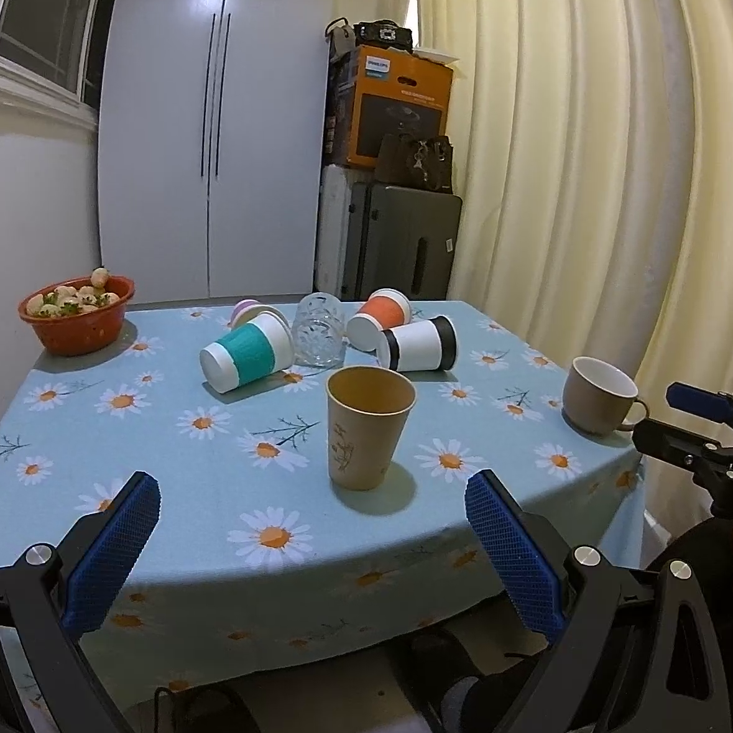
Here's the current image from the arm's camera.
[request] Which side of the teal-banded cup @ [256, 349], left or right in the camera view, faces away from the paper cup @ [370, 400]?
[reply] Left.
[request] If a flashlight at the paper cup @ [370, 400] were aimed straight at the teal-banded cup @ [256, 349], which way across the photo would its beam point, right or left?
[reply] Left.
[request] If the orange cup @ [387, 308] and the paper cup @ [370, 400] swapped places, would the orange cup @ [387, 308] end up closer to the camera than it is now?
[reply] Yes.
